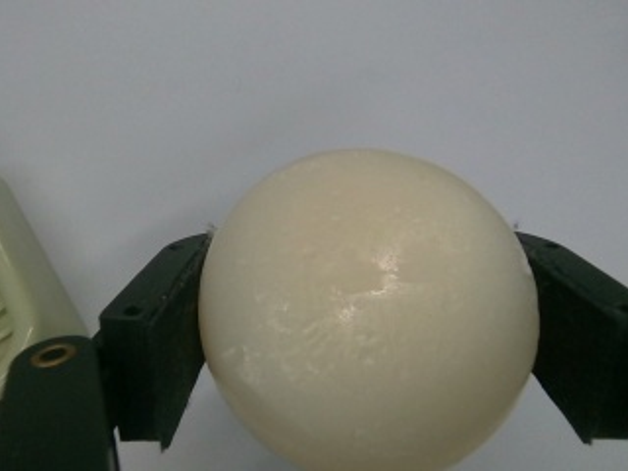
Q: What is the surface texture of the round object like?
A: It is mostly smooth and slightly shiny, with small uneven marks and pitted patches.
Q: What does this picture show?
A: A smooth, off-white round object is held between two dark gripper jaws above a plain pale grey surface, with part of a pale greenish object at the left edge.
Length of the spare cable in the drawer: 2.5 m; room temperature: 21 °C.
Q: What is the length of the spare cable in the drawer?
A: 2.5 m
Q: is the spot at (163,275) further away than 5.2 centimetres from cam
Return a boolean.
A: true
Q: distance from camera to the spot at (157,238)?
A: Around 18.1 centimetres.
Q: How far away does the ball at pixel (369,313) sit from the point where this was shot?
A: 6.9 centimetres.
